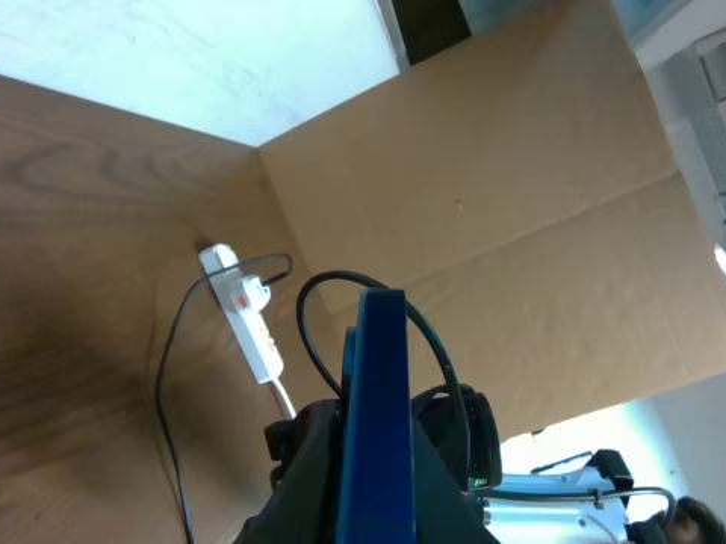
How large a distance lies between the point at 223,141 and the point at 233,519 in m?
0.670

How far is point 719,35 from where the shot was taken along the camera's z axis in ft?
8.541

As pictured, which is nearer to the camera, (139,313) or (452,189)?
(139,313)

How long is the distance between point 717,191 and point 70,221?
11.532 ft

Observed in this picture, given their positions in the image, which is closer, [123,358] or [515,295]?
[123,358]

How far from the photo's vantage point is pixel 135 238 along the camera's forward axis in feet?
1.873

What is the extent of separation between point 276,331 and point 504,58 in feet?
2.221

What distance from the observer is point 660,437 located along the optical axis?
123.00 inches

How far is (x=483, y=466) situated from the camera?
0.288 metres

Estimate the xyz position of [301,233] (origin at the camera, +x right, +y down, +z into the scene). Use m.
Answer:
(-0.135, -0.086, 1.095)

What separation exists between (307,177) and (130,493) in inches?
30.13

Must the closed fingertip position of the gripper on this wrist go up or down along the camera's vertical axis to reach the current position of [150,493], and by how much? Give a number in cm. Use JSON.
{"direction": "down", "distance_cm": 16.5}

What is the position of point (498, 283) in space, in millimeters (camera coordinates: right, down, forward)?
(280, 23, 1012)

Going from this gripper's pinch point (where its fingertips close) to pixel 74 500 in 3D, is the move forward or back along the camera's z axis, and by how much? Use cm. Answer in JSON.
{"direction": "forward", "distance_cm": 27.7}

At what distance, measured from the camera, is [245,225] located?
0.884m

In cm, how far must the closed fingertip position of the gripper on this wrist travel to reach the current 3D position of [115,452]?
41.2

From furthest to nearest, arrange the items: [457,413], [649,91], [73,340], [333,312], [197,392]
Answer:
1. [333,312]
2. [649,91]
3. [197,392]
4. [73,340]
5. [457,413]

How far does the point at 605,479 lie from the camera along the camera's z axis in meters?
0.390

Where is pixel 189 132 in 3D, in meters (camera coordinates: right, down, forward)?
(-0.286, -0.232, 0.817)

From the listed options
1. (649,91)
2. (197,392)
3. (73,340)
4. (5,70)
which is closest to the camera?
(73,340)

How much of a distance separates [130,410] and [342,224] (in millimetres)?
676

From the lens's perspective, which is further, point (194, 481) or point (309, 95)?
point (309, 95)

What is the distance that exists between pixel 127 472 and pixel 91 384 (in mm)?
83

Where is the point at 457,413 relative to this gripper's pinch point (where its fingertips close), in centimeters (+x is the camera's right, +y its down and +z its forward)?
(5.5, 5.0, 19.4)

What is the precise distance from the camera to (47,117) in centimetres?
51.3

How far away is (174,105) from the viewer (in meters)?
0.711

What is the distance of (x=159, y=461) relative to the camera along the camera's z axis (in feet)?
1.539
